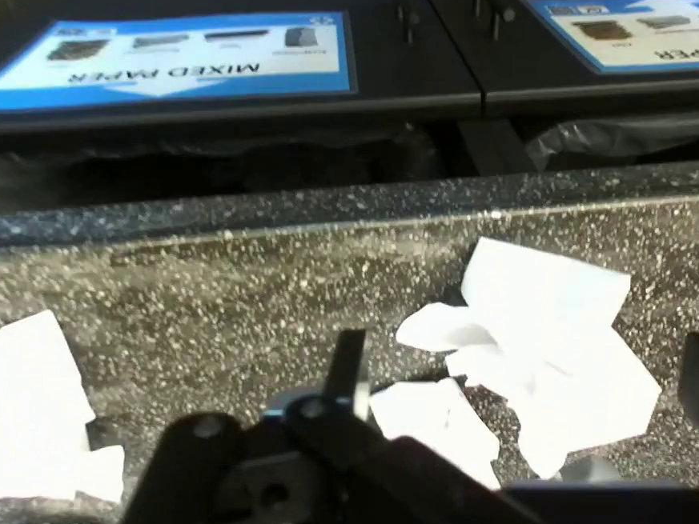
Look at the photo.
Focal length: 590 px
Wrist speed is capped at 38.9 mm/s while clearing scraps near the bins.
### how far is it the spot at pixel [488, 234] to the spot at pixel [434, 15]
38.1 cm.

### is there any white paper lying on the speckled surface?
Yes, there are white pieces of paper lying on it.

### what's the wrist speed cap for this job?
38.9 mm/s

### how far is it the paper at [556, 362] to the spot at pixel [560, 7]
46.5 cm.

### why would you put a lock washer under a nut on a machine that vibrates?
It helps keep the nut from working loose under vibration.

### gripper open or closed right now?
Can't tell from this view

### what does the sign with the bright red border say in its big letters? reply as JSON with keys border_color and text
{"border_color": "blue, not red", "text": "MIXED PAPER"}

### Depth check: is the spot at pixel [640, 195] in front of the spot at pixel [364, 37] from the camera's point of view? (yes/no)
Yes.

